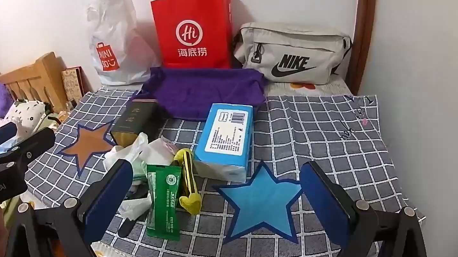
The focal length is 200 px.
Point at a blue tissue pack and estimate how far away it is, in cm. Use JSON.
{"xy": [222, 149], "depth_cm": 32.7}
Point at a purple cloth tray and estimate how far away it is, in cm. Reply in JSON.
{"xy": [186, 93], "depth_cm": 57.0}
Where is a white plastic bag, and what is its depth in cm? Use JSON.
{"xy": [122, 58], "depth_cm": 55.7}
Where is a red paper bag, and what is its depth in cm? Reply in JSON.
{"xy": [193, 29], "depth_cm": 55.9}
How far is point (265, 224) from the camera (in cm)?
25.7
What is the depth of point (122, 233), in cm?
25.1
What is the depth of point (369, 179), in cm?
28.0
